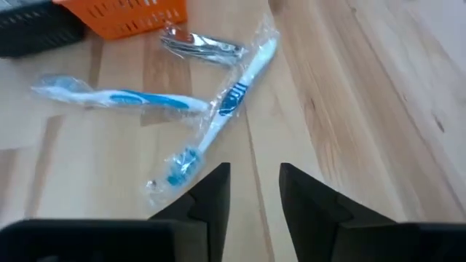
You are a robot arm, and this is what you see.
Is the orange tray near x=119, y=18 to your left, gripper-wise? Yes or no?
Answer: Yes
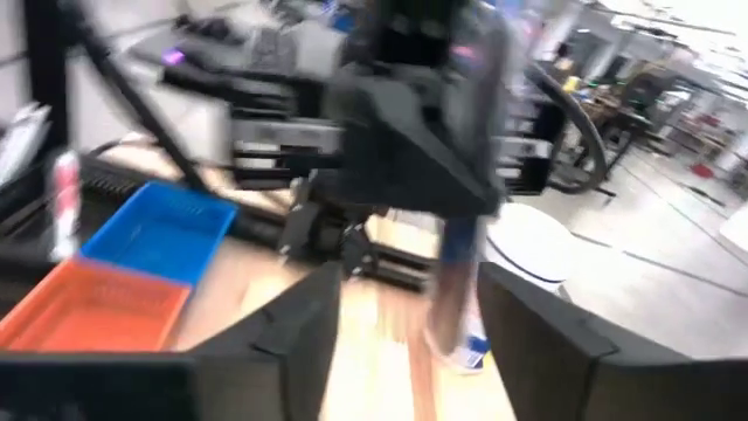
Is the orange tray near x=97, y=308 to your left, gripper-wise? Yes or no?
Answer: Yes
